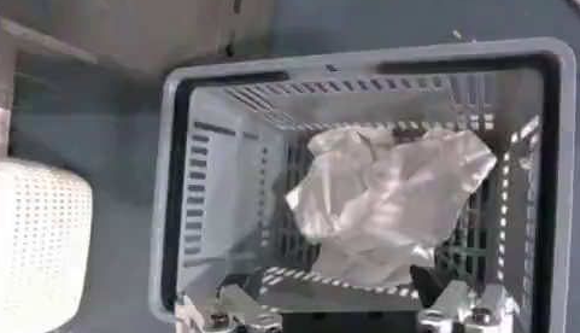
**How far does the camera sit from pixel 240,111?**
57.6 centimeters

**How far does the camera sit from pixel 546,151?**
30.2 centimeters

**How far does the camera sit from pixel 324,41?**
64.2 centimeters

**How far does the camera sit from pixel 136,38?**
49.7 centimeters

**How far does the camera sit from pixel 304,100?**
51.5 centimeters

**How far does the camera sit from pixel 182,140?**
48.0 centimeters

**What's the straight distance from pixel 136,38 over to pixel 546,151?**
45.5 centimeters

